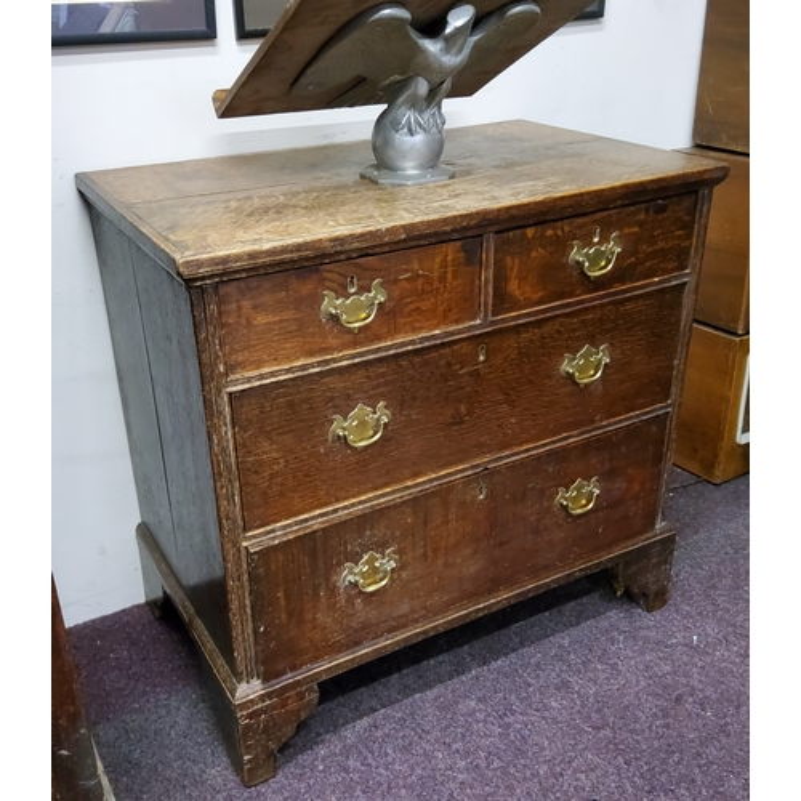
In the real world, the longest dimension of the brass drawer handle near (x=353, y=306) is about 0.3 ft.
The estimated depth of the brass drawer handle near (x=353, y=306) from the camera is 6.6 ft.
